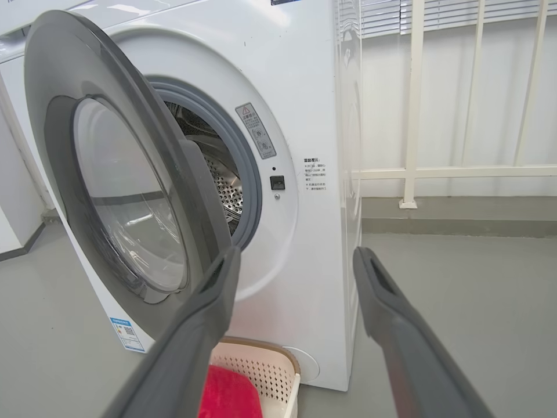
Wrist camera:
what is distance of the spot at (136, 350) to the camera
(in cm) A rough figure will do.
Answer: approximately 77cm
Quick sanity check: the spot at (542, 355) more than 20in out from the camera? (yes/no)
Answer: yes
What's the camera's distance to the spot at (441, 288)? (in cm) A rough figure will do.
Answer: approximately 91cm
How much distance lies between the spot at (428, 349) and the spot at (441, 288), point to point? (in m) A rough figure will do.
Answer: approximately 1.01m
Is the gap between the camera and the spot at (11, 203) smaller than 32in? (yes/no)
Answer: no
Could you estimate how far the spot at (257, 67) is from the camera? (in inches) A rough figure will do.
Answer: approximately 16in
